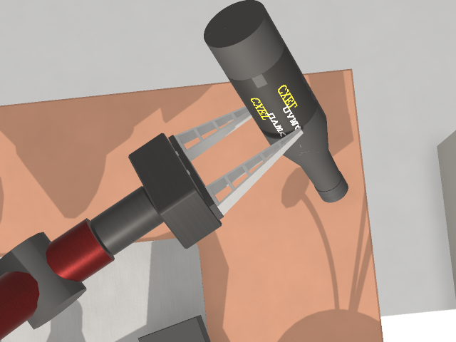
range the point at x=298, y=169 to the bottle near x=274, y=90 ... 181 millimeters
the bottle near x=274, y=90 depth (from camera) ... 953 millimeters
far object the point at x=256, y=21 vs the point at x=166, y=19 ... the point at x=166, y=19
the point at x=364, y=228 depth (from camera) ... 1107 millimeters
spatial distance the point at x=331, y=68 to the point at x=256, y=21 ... 1077 millimeters
